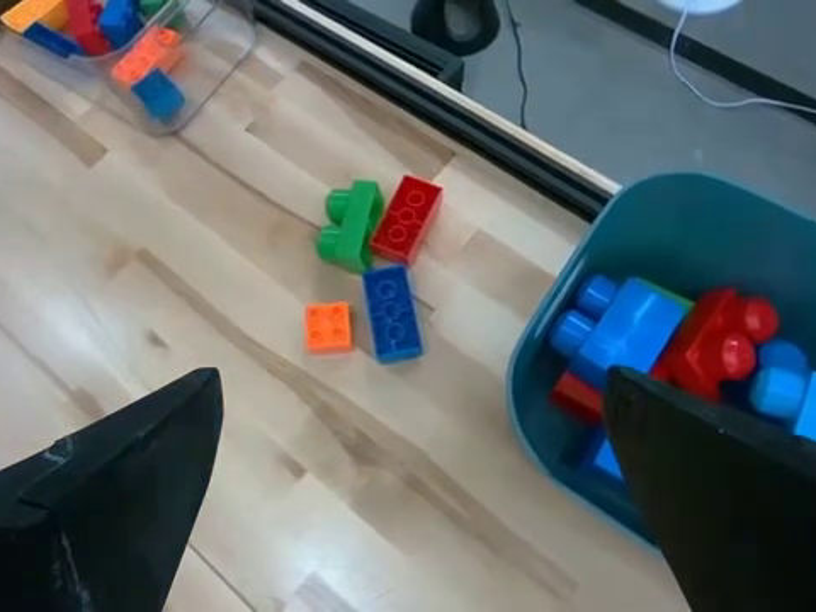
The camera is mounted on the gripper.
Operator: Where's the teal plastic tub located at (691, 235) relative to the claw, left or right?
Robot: Right.
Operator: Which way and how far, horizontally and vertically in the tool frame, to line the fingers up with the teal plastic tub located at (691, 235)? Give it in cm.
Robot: Right: 18.0 cm, down: 2.3 cm.
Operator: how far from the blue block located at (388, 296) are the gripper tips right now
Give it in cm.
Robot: 28.3 cm.
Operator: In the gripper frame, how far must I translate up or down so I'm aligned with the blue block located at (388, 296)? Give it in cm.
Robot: Down: 7.9 cm.
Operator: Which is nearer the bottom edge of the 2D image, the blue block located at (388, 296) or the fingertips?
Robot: The fingertips.
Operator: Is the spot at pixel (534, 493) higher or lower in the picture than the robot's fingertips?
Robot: Lower.
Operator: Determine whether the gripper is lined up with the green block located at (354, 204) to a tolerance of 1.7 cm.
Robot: Nope.
